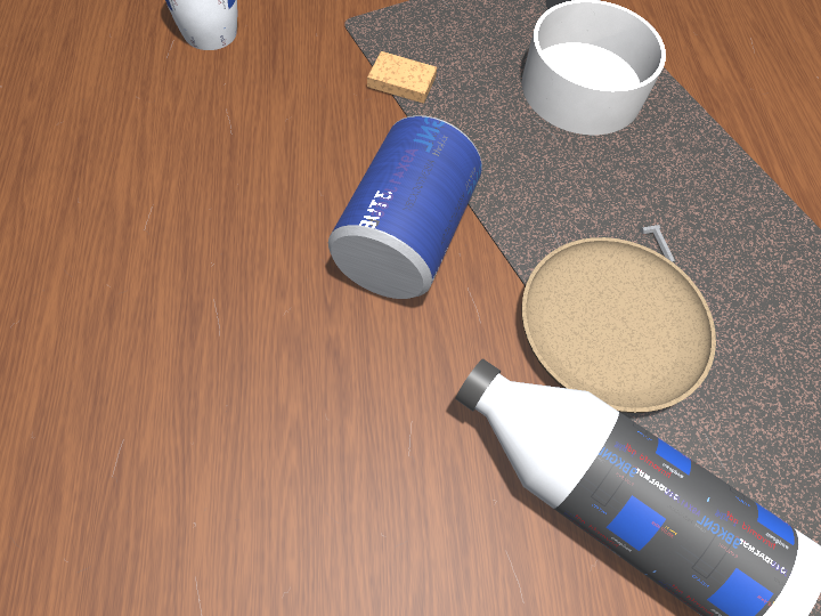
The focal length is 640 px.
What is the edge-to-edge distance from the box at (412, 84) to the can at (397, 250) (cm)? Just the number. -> 7.9
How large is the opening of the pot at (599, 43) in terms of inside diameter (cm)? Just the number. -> 10.1
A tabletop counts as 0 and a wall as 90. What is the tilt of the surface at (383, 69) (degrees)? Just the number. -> 0
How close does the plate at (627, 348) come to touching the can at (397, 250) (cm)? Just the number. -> 6.0
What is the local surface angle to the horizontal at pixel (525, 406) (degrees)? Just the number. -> 29
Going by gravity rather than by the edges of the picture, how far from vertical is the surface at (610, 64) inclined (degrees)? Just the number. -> 90
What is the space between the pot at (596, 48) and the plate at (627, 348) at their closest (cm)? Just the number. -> 11.7
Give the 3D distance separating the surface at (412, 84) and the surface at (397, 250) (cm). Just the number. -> 20.9
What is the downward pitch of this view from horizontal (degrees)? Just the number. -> 62
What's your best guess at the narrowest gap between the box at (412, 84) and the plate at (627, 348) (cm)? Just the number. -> 18.0
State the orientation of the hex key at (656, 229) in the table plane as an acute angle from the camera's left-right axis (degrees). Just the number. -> 77
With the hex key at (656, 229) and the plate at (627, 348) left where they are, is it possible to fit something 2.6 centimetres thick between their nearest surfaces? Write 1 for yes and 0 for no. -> 0
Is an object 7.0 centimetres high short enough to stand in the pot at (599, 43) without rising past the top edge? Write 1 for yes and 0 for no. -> 0
